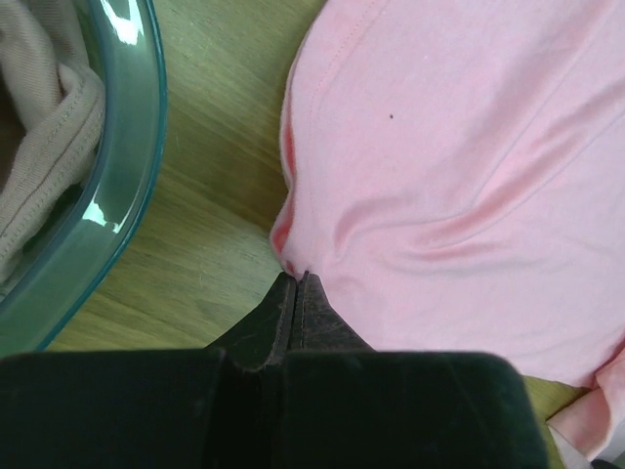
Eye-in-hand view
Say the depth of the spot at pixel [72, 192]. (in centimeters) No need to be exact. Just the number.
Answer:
12
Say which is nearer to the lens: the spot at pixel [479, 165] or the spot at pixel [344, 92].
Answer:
spot at pixel [344, 92]
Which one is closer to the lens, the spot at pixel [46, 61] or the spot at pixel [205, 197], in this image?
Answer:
spot at pixel [46, 61]
